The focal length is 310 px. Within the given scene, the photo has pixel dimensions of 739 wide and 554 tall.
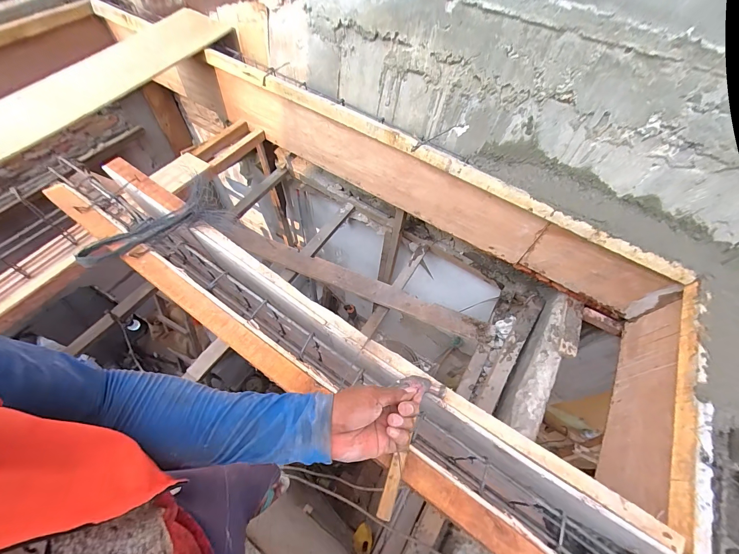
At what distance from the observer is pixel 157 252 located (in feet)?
2.86

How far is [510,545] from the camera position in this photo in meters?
0.59

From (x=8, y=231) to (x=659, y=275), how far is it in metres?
2.13

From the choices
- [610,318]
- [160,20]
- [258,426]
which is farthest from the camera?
[160,20]

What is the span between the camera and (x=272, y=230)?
110.32 inches

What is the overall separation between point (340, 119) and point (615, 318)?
1.36 meters

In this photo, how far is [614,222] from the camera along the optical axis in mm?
1126

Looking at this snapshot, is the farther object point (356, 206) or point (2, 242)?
point (356, 206)

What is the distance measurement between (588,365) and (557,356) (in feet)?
1.89

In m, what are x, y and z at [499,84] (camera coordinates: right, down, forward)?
(0.442, -0.654, 1.067)

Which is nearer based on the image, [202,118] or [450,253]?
[450,253]

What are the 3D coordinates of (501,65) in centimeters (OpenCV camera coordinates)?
(43.1, -69.2, 102.4)

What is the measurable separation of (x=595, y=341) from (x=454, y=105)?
1.24 meters

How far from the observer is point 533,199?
3.508 feet

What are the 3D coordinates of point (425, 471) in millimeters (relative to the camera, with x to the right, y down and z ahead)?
(114, 398, 642)

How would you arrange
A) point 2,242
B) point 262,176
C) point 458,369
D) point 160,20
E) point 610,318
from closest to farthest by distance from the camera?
1. point 2,242
2. point 610,318
3. point 160,20
4. point 262,176
5. point 458,369

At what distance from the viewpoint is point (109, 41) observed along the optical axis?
1.49 metres

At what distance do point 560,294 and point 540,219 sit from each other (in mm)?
437

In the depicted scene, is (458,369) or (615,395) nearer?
(615,395)

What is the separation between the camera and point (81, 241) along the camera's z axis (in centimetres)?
117.1

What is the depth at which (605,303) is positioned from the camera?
123.9 centimetres

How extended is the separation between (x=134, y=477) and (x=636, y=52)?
4.307 ft

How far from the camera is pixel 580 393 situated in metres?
1.81
